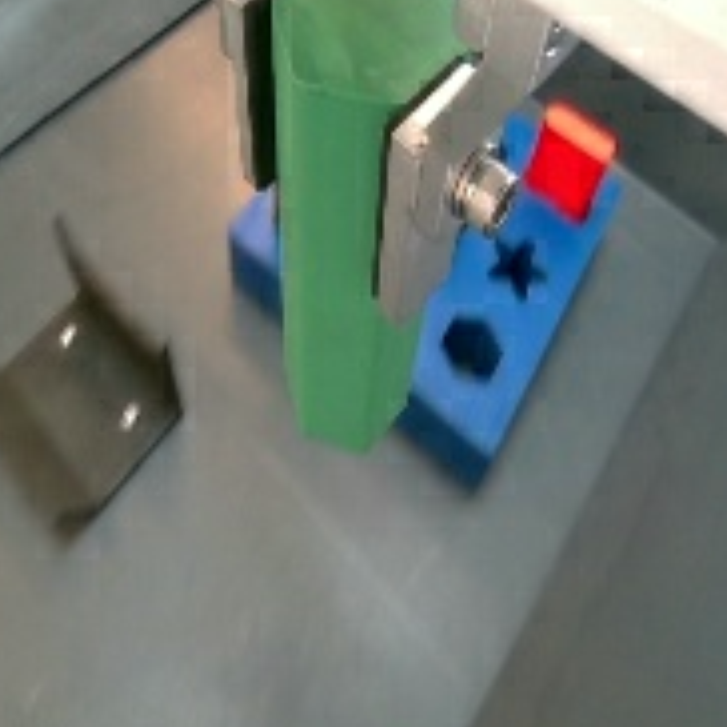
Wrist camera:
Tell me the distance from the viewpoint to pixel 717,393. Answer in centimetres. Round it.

46 centimetres

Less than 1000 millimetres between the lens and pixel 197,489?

yes

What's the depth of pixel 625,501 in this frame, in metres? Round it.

0.44 metres

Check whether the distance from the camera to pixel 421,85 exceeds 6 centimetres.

yes

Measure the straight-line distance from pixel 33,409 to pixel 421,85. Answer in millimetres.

412 millimetres

